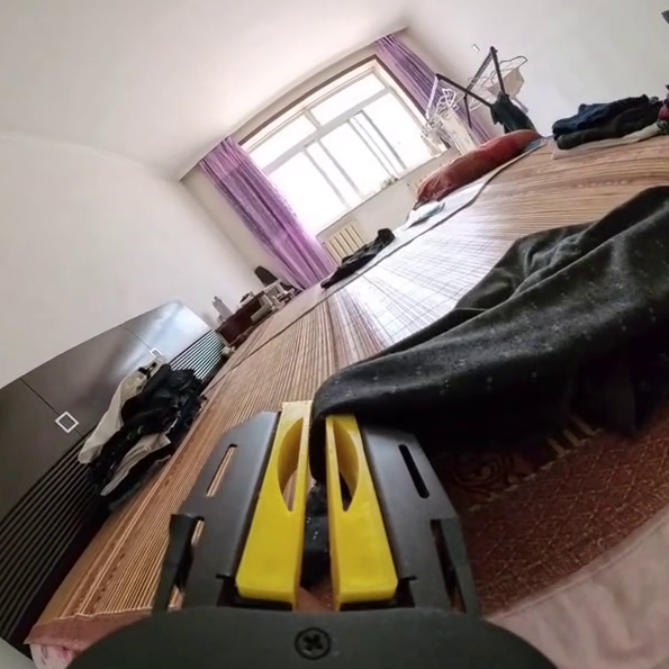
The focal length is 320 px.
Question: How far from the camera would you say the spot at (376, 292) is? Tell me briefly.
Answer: It's roughly 93.0 centimetres from the lens.

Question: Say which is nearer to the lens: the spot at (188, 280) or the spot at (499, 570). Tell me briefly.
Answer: The closer one is the spot at (499, 570).

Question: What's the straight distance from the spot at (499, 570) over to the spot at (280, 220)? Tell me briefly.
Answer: Looks like 558.8 centimetres.

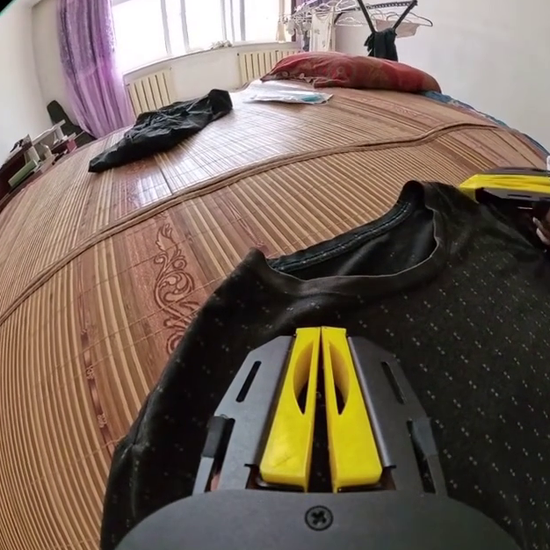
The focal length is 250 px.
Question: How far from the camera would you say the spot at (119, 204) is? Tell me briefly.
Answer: It's roughly 43.7 centimetres from the lens.

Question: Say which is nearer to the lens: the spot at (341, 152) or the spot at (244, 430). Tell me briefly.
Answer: The closer one is the spot at (244, 430).

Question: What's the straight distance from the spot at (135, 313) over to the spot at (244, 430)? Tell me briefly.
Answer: Looks like 24.1 centimetres.

